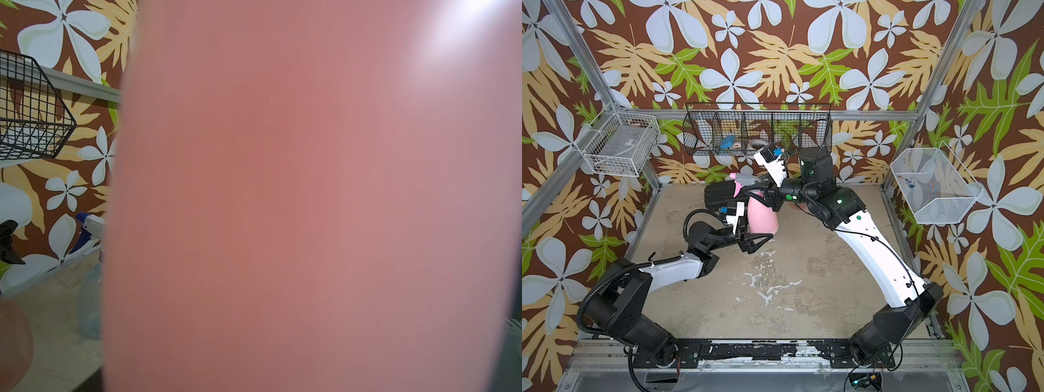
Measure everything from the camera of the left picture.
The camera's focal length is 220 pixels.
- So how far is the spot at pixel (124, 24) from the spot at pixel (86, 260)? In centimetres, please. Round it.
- About 57 cm apart.
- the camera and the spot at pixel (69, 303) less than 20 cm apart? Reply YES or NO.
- NO
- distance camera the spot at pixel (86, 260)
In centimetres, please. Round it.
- Roughly 56 cm.
